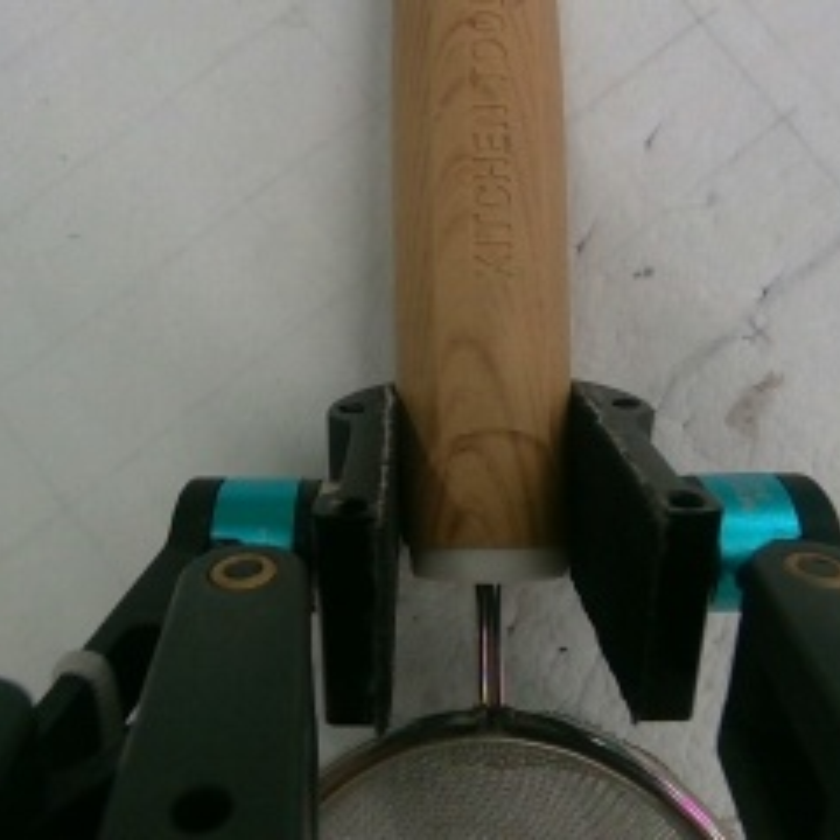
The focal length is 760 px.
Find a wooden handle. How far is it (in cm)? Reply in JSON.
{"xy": [477, 54], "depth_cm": 8.9}
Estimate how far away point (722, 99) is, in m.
0.116
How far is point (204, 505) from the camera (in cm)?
7.9
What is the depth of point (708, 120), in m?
0.115
